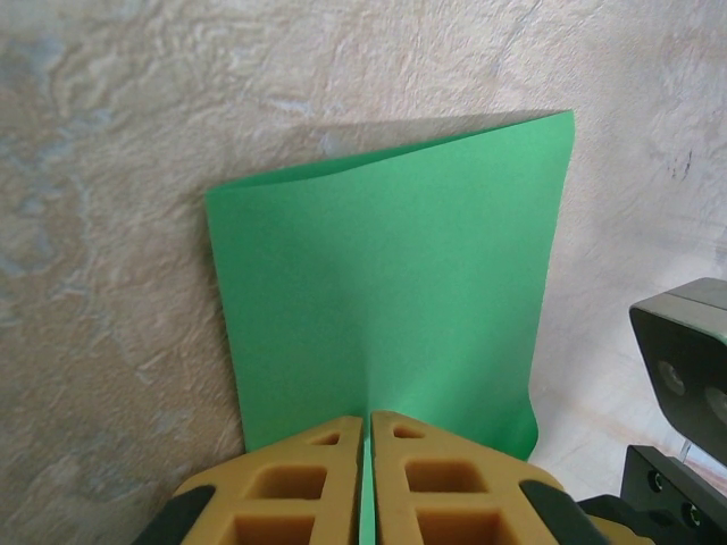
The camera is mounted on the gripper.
### What is the depth value of the spot at (x=695, y=492)? Use m.
0.132 m.

### Which of these is closer to the viewer: the mottled beige worktop near (x=102, y=227) or the spot at (x=459, y=234)?
The mottled beige worktop near (x=102, y=227).

### The spot at (x=341, y=31) or the spot at (x=461, y=276), which one's closer?
The spot at (x=341, y=31).

### how far away is the spot at (x=483, y=84) from the camera in this shot
Use m.
0.085 m.

